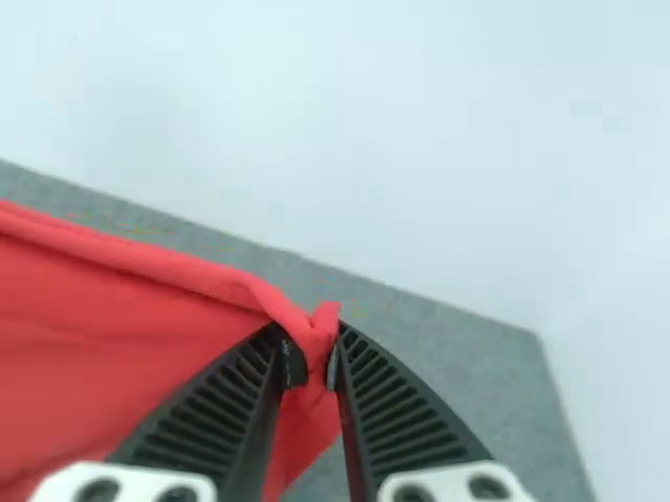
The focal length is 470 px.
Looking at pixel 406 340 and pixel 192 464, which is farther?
pixel 406 340

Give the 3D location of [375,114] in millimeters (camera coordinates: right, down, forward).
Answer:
(32, -143, 493)

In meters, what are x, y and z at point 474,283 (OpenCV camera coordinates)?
(0.181, 0.045, 0.655)

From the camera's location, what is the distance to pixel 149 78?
1.561 ft

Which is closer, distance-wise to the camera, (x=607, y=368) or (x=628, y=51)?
(x=628, y=51)

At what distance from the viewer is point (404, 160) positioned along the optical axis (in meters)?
0.529

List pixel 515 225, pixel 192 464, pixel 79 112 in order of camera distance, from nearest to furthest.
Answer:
pixel 192 464, pixel 79 112, pixel 515 225

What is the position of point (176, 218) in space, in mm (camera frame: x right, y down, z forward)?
(-209, -42, 589)

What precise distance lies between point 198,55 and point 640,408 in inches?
23.96

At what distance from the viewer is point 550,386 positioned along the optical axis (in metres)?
0.645

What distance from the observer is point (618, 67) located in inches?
17.66

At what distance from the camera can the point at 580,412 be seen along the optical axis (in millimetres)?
612

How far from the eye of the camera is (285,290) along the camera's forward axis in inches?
22.64

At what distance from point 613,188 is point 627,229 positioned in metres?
0.073

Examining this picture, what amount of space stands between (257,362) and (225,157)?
0.454 metres

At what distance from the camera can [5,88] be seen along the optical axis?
48.4 cm

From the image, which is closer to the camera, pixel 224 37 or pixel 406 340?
pixel 224 37

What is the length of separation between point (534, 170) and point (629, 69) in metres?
0.130

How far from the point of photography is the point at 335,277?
626 mm

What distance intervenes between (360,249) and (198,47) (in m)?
0.300

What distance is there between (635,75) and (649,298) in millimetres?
262

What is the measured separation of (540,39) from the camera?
436mm

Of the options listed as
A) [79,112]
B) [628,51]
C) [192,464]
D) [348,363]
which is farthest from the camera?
[79,112]
